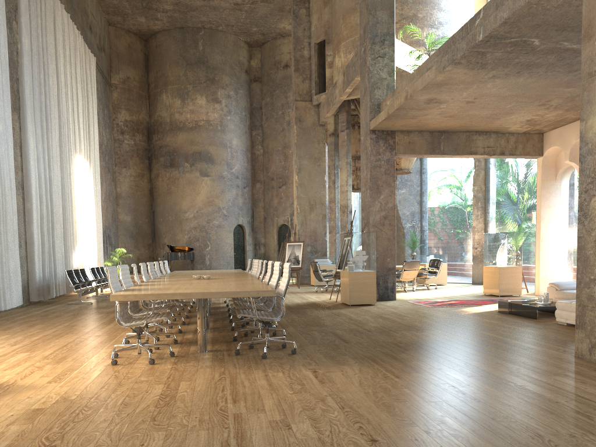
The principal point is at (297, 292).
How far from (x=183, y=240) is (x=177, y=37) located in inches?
365

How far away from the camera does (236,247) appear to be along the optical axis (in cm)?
2520

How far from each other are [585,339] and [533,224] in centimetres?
3382

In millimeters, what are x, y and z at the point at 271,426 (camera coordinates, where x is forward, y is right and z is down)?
(3324, -172, 872)

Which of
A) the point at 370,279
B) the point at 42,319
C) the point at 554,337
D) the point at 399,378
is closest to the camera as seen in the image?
the point at 399,378

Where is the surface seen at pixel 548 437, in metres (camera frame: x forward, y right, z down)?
(3.04, 1.49, 0.86)

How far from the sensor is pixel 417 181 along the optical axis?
18396mm

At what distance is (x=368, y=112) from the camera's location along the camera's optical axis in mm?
11500

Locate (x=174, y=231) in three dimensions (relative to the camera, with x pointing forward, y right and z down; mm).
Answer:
(24324, -5854, -2916)

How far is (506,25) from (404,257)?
41.2ft

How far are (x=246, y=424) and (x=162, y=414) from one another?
0.68 metres

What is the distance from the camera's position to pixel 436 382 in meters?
4.37

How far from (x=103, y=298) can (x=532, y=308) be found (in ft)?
34.9

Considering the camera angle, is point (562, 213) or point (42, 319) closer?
point (42, 319)

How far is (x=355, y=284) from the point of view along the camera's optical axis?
1071 centimetres

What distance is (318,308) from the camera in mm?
10487

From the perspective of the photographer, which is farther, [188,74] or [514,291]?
[188,74]

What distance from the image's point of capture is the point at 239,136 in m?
24.9

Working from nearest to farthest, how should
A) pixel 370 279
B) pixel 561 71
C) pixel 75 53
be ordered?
pixel 561 71
pixel 370 279
pixel 75 53

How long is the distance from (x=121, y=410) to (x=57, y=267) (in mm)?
11778

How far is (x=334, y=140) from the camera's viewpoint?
19304 millimetres

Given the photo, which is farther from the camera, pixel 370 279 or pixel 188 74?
pixel 188 74

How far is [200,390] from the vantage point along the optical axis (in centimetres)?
424
